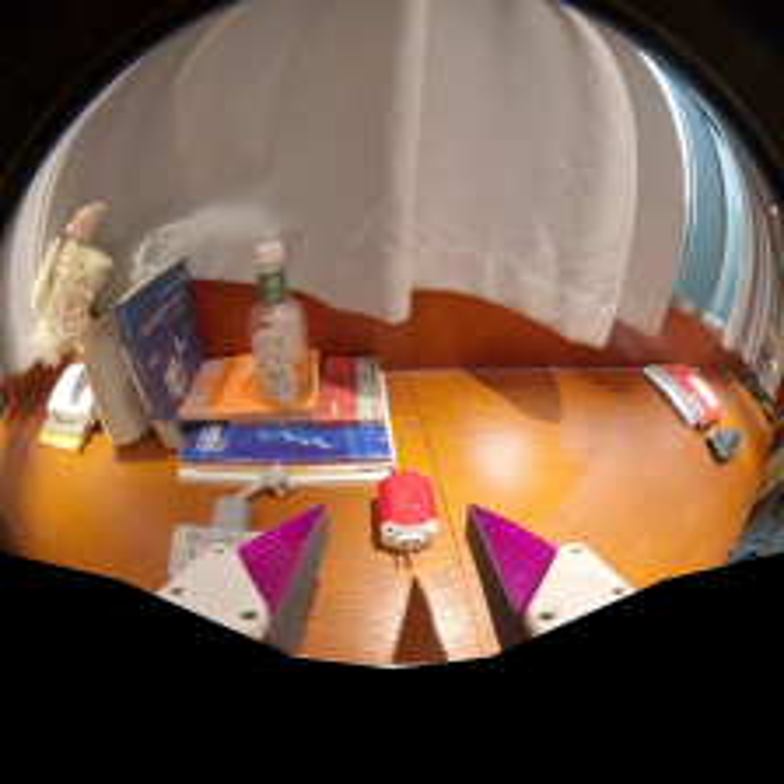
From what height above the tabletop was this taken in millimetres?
The camera is at 316 millimetres.
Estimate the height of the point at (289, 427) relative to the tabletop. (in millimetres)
Its height is 27 millimetres.
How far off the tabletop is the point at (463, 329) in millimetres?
It's 84 millimetres up.
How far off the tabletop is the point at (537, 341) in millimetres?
It's 61 millimetres up.
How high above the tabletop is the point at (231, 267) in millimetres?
It's 211 millimetres up.
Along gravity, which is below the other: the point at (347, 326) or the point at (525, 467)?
The point at (525, 467) is lower.
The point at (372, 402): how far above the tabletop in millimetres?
It's 40 millimetres up.
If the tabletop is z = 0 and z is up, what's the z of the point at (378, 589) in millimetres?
It's 0 millimetres up.
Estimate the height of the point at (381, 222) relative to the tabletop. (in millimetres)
It's 277 millimetres up.
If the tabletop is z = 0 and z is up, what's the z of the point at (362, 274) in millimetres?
Its height is 217 millimetres.
